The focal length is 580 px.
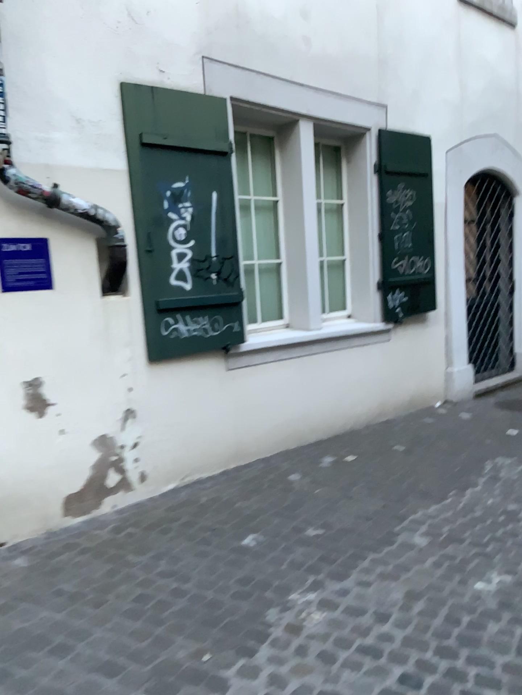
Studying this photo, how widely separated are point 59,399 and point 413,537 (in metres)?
2.03

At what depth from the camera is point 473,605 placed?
2322 millimetres

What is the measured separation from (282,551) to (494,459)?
2.05 metres

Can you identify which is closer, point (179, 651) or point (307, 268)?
point (179, 651)

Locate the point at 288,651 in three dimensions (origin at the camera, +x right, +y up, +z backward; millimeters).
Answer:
(102, -1121, -2082)

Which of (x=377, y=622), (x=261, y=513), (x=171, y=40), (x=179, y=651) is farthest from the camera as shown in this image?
(x=171, y=40)

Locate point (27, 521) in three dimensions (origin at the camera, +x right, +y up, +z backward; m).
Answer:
(-1.25, -0.98, -3.12)

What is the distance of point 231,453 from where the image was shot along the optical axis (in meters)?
4.15

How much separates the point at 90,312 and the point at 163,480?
1.19m

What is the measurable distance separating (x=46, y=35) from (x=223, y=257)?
5.33 feet

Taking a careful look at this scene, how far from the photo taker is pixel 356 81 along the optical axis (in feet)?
16.3

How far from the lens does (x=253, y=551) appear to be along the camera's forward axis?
9.39ft

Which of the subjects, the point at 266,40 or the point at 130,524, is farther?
the point at 266,40

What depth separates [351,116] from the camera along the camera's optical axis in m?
4.92

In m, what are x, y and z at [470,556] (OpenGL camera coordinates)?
(0.99, -1.02, -2.72)

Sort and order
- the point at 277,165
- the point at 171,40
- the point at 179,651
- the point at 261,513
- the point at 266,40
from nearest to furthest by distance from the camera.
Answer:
the point at 179,651, the point at 261,513, the point at 171,40, the point at 266,40, the point at 277,165

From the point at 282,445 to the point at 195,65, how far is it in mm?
2784

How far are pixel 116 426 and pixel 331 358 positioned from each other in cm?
207

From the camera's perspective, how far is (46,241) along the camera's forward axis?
10.3ft

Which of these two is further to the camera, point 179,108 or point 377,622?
point 179,108

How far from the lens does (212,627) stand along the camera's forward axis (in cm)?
224

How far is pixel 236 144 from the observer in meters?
4.60

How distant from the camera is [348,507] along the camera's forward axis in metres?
3.37
